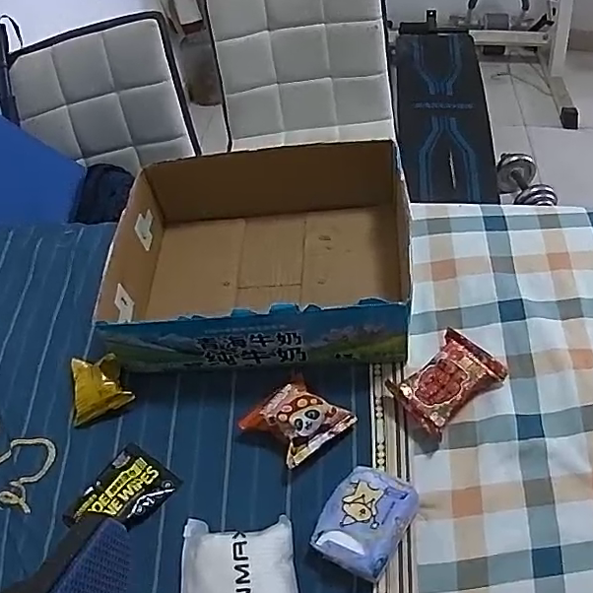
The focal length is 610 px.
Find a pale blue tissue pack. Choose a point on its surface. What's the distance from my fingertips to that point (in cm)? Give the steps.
Where the fingertips would meet: at (381, 515), depth ≈ 12.9 cm
Pale blue tissue pack: at (365, 522), depth ≈ 52.2 cm
Ahead = object depth - fingertip depth = 52.2 - 12.9 = 39.3 cm
Right of the fingertips ≈ -1.0 cm
Down from the fingertips ≈ 11.8 cm
Straight-line distance = sqrt(ahead^2 + right^2 + down^2) = sqrt(39.3^2 + (-1.0)^2 + 11.8^2) = 41.0 cm
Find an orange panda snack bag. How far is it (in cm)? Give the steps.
Position in the image: (299, 419)
Opposite edges: (275, 393), (319, 447)
Size in the image = sqrt((319 - 275)^2 + (447 - 393)^2) = 70 px
Real size ≈ 6.9 cm
Distance from the camera = focal length * real size / size in the image = 610 * 6.9 / 70 = 60.1 cm
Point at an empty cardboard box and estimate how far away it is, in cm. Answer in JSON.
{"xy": [260, 256], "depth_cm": 72.6}
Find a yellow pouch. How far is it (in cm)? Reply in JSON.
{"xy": [99, 391], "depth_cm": 59.7}
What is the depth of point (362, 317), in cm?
57.4
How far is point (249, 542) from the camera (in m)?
0.497
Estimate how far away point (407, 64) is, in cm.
177.5
